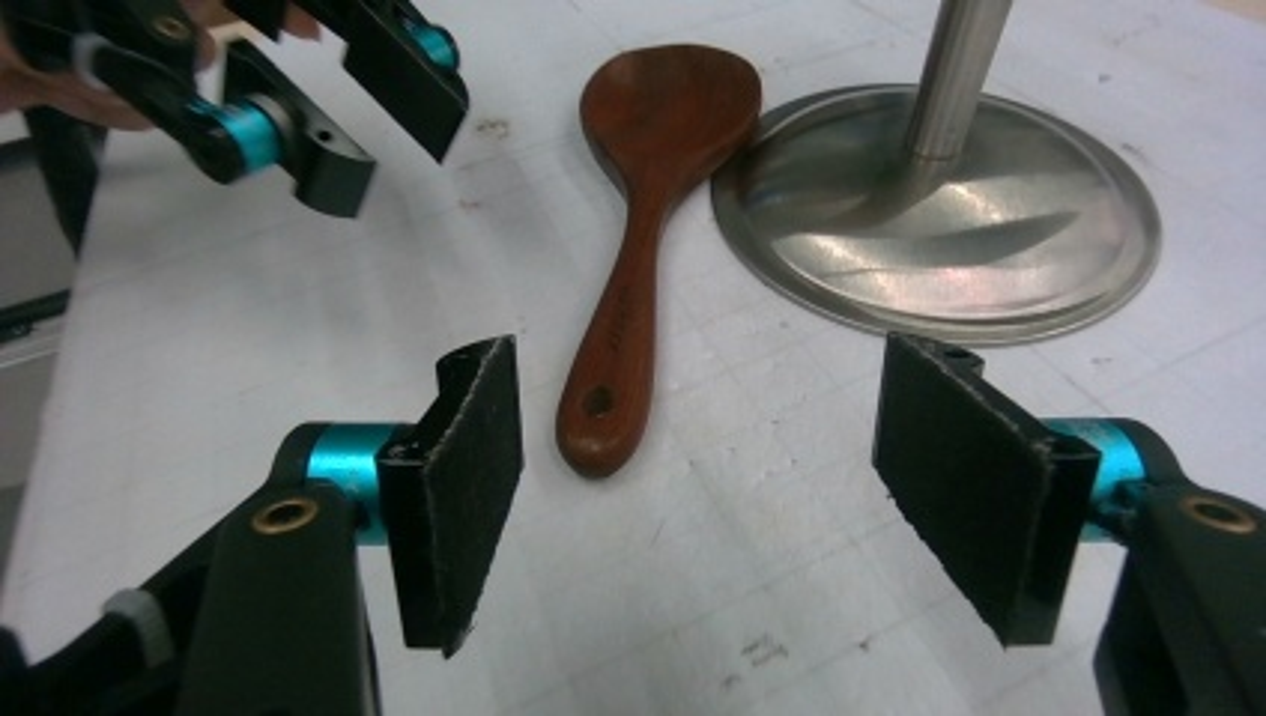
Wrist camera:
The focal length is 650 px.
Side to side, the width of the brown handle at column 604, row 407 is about 2.0 centimetres.
